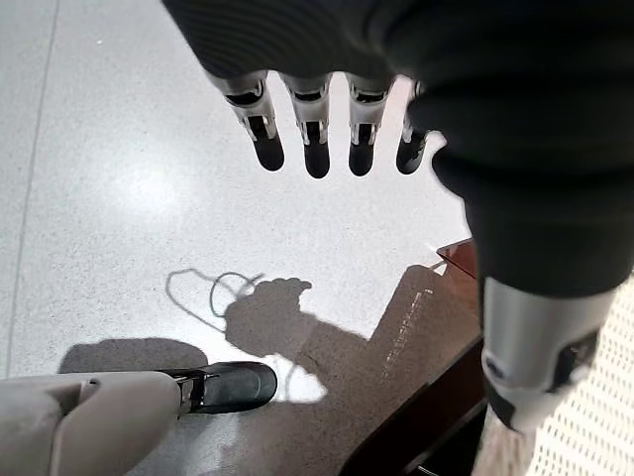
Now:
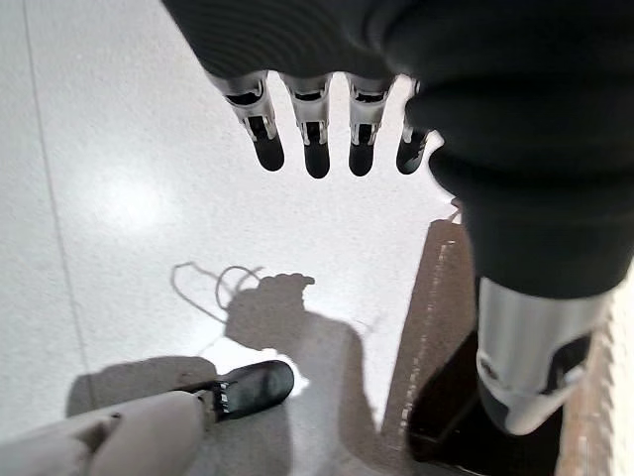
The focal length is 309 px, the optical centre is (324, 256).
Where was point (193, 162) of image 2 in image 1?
[181, 160]
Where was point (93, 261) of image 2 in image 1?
[53, 238]
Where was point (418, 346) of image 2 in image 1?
[368, 397]
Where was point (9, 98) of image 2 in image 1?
[22, 68]
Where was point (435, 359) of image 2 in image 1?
[383, 415]
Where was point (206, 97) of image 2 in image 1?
[211, 101]
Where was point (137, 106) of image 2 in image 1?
[141, 97]
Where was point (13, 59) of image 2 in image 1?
[37, 32]
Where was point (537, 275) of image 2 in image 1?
on the gripper
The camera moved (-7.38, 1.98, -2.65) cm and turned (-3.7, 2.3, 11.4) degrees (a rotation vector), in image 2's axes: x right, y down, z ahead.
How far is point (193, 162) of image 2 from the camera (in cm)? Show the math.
Match in image 1: (181, 160)
Lens distortion: small
With the camera's turn undone = (181, 160) rotated by (3.7, -2.3, -11.4) degrees = (144, 168)
Disparity in x = 144 - 193 = -49 px
Pixels from centre = 144 - 324 = -180 px
Depth = (focal length * move right - pixels from centre * move ahead) / disparity = (309 * (-7.38) - (-180) * (-2.65)) / (-49) = (-2280.42 - 477) / (-49) = -2757.42 / (-49) = 56.3 cm
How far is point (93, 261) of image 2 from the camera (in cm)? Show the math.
Match in image 1: (53, 238)
Lens distortion: small
With the camera's turn undone = (53, 238) rotated by (3.7, -2.3, -11.4) degrees = (30, 274)
Disparity in x = 30 - 93 = -63 px
Pixels from centre = 30 - 324 = -294 px
Depth = (focal length * move right - pixels from centre * move ahead) / disparity = (309 * (-7.38) - (-294) * (-2.65)) / (-63) = (-2280.42 - 779.1) / (-63) = -3059.52 / (-63) = 48.6 cm
